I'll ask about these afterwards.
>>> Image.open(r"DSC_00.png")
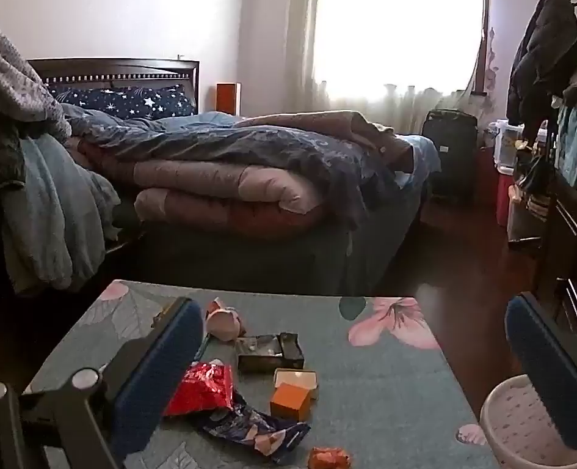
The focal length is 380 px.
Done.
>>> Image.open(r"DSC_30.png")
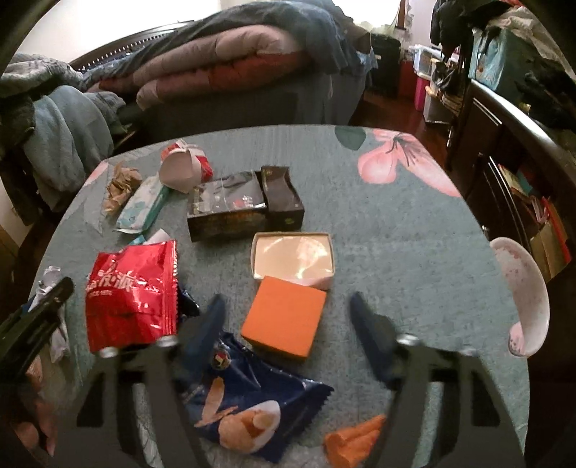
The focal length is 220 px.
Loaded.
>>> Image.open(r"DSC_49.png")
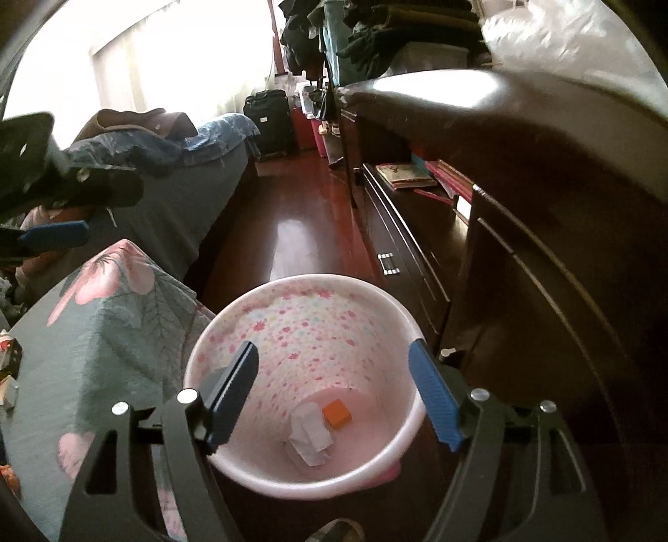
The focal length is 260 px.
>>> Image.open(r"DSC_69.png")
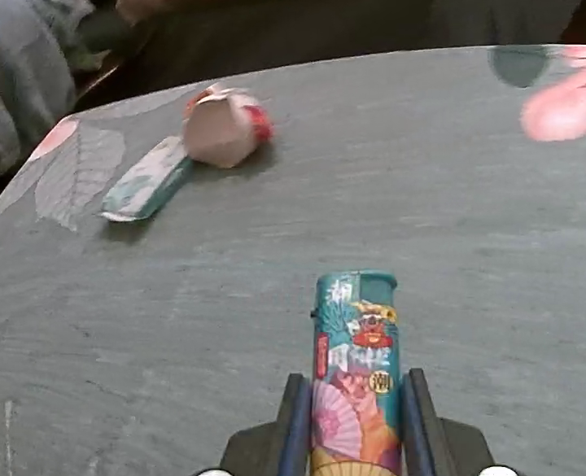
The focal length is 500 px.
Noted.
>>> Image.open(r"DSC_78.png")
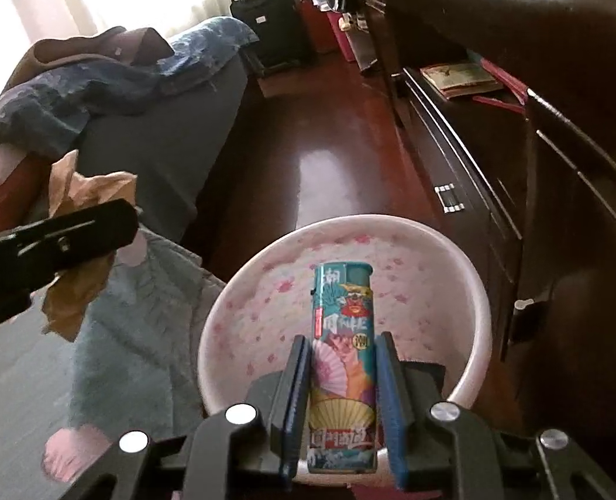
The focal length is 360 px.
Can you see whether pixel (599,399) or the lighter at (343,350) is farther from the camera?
Pixel (599,399).
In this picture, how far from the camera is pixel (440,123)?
Approx. 52.4 cm.
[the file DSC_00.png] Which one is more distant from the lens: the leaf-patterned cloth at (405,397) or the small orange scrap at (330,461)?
The leaf-patterned cloth.
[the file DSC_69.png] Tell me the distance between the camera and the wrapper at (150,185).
Approx. 30.6 cm.
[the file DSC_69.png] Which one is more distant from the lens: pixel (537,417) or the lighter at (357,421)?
Pixel (537,417).
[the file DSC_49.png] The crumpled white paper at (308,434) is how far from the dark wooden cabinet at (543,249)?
Approx. 37.1 cm.
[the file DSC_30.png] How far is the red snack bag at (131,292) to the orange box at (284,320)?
Approx. 9.3 cm.
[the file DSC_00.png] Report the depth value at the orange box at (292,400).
Approx. 38.5 cm.
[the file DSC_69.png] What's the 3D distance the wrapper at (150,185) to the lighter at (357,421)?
Approx. 23.8 cm.
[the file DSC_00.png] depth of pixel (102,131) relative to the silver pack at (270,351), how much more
Approx. 68.5 cm.
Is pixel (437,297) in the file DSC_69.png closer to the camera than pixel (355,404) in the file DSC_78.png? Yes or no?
No.
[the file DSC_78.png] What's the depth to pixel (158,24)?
Approx. 236.9 cm.
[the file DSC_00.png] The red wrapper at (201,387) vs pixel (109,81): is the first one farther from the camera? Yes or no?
No.
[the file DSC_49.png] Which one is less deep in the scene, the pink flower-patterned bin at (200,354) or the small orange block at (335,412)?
The pink flower-patterned bin.
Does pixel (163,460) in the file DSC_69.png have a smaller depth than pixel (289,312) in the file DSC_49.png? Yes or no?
Yes.
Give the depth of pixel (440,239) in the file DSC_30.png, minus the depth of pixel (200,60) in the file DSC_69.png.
-58.8 cm.
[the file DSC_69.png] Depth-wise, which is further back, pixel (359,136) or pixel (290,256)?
Pixel (359,136).
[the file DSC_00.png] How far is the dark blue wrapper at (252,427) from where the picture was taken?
Approx. 37.0 cm.
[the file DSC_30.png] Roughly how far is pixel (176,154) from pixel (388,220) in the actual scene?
Approx. 20.6 cm.
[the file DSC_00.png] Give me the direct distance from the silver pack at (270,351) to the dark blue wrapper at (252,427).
Approx. 12.4 cm.
